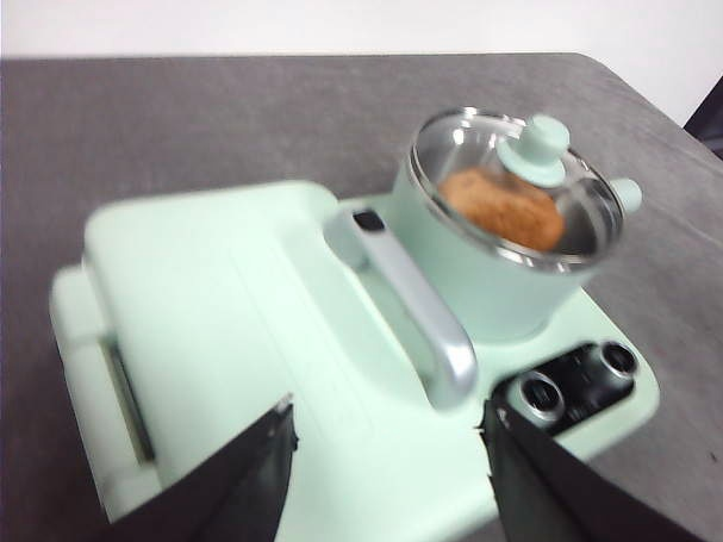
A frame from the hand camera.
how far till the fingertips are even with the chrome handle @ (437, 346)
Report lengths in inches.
5.5 inches.
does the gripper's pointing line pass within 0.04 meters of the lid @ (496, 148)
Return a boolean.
False
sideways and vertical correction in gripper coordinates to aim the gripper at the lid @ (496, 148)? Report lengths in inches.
2.8 inches right and 1.3 inches up.
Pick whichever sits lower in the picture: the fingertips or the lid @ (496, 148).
The fingertips.
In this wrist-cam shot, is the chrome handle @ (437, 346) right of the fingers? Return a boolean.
True
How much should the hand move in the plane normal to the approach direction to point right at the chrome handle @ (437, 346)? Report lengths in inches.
1.0 inches right and 2.3 inches down.
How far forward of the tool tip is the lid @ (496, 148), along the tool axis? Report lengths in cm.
25.4 centimeters.
